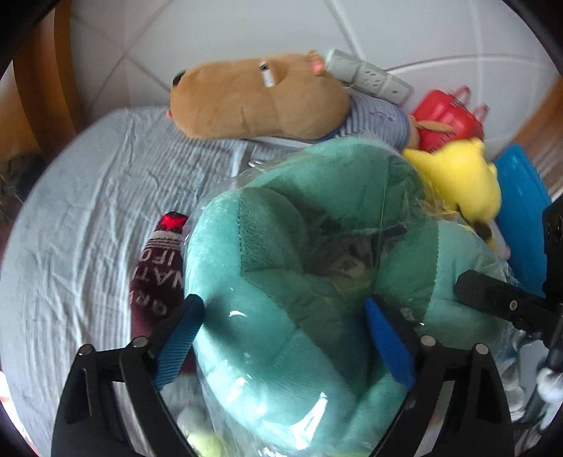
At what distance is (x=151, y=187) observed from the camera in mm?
274

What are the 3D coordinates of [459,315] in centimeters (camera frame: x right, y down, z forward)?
(10.0, 4.4, 8.5)

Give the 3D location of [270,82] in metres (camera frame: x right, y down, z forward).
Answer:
(-0.015, -0.217, 0.244)

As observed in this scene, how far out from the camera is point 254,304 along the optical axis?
0.316ft

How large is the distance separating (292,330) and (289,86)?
29.8 centimetres

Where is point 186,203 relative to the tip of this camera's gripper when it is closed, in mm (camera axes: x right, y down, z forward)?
(-132, -84, 149)

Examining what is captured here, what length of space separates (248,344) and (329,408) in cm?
4.8

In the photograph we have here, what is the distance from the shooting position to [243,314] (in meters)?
0.097

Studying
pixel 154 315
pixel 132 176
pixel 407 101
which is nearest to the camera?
pixel 154 315

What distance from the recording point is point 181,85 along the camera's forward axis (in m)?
0.241

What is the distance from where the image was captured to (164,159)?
30.2 cm

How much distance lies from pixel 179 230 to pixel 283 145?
254 mm

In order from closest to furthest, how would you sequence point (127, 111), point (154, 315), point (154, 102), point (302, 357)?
point (302, 357), point (154, 315), point (127, 111), point (154, 102)

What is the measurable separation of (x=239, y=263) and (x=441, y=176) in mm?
304

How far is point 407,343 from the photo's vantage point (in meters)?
0.067

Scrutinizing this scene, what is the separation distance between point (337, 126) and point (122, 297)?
39.9cm

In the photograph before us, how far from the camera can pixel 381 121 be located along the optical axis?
1.053 ft

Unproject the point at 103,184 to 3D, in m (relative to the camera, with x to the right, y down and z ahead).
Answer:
(-0.284, -0.086, 0.252)

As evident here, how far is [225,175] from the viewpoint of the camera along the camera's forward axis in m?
0.316

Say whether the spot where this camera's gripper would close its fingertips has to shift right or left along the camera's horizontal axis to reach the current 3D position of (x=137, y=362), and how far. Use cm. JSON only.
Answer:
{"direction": "left", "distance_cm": 5.1}

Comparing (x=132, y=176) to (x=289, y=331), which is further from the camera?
(x=132, y=176)

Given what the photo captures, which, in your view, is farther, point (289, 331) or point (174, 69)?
point (174, 69)

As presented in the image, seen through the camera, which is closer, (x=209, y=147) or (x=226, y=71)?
(x=226, y=71)

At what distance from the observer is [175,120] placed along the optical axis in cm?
28.8

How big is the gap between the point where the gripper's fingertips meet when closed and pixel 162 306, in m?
0.120

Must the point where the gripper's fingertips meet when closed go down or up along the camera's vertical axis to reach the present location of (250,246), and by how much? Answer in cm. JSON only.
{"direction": "up", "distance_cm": 3.0}

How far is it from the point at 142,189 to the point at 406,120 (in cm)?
49.2
